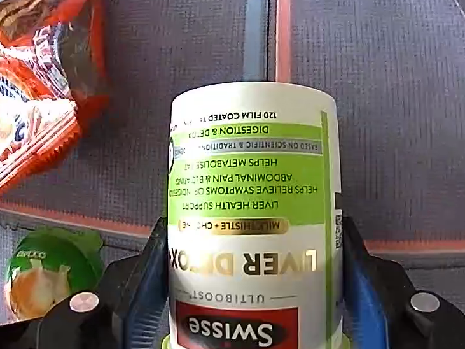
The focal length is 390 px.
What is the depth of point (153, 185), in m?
0.144
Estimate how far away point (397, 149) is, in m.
0.133
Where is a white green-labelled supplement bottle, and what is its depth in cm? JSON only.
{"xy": [256, 230], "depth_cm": 8.7}
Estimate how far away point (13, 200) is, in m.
0.152
